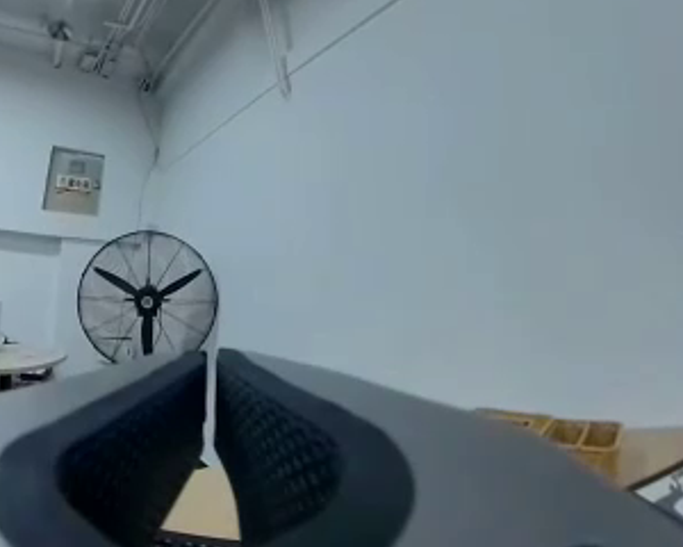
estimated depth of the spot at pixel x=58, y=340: 2.00 m
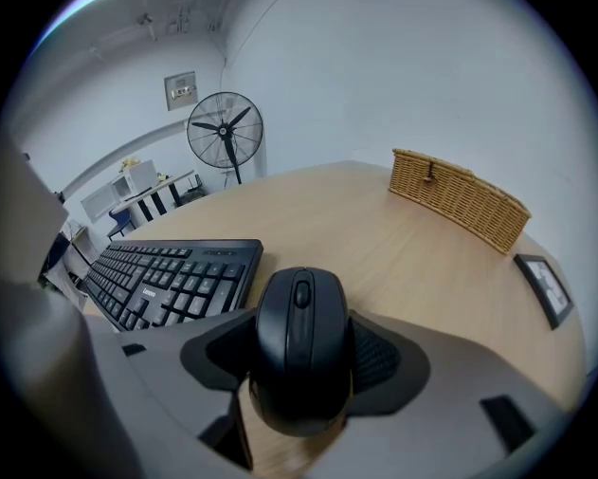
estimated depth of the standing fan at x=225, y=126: 1.07 m
